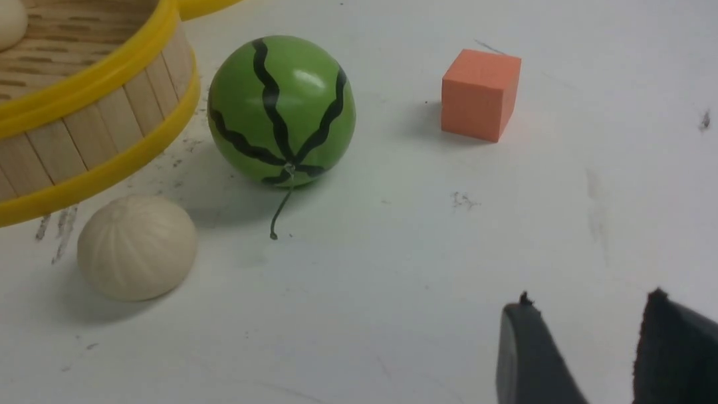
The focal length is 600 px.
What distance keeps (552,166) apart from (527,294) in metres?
0.086

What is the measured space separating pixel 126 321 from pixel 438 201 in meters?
0.158

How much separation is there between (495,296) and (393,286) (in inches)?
1.74

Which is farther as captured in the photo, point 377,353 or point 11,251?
point 11,251

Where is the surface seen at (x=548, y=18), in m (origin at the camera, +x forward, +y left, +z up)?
(0.428, -0.133, 0.129)

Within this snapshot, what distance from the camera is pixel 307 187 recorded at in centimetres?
32.2

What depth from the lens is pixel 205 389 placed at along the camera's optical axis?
0.240m

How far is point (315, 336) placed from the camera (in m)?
0.254

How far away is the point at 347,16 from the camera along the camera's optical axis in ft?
1.495

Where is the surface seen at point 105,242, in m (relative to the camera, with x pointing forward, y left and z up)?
(0.257, 0.108, -0.017)

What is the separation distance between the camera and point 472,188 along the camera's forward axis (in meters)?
0.310

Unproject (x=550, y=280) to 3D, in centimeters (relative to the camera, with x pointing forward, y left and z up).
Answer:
(26.4, -8.3, -3.4)

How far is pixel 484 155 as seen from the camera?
32.8 centimetres

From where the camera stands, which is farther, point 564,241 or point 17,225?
point 17,225

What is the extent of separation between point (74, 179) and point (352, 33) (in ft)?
0.713

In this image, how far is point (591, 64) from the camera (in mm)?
380

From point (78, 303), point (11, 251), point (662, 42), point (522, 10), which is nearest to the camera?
point (78, 303)

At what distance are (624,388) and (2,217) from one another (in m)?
0.305

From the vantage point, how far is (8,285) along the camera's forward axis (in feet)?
0.950

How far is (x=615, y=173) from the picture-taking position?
309 millimetres

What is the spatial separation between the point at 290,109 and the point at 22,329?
0.155 metres

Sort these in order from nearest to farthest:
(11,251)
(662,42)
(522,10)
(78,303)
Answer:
(78,303) → (11,251) → (662,42) → (522,10)

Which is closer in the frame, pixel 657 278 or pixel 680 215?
pixel 657 278
